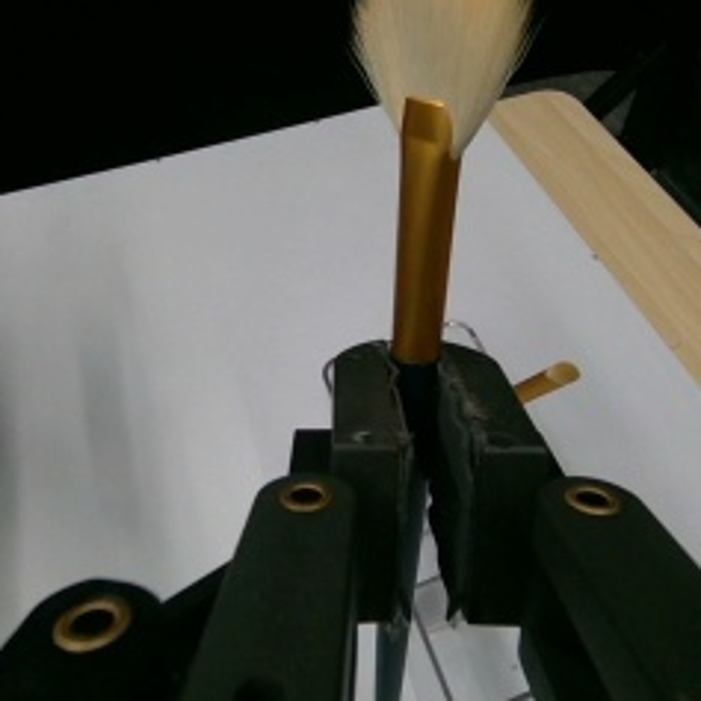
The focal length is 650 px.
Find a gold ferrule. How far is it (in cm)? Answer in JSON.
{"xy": [430, 170], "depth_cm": 8.2}
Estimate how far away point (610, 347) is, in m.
0.37
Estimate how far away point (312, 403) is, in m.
0.35
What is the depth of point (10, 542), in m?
0.31
